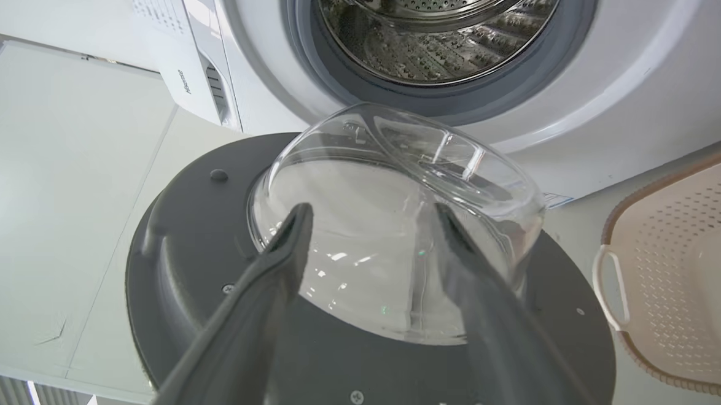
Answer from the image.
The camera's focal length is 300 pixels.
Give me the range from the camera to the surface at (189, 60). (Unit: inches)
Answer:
18 in
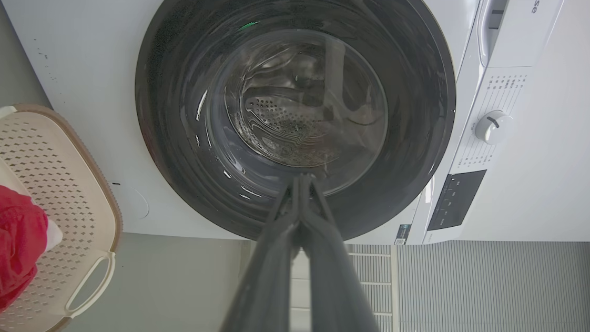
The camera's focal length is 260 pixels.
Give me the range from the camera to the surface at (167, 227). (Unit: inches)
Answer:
24 in
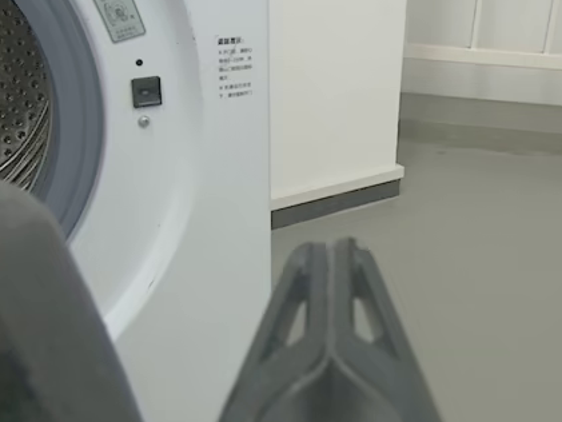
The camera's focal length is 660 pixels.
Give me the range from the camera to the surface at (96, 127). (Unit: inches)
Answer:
20 in
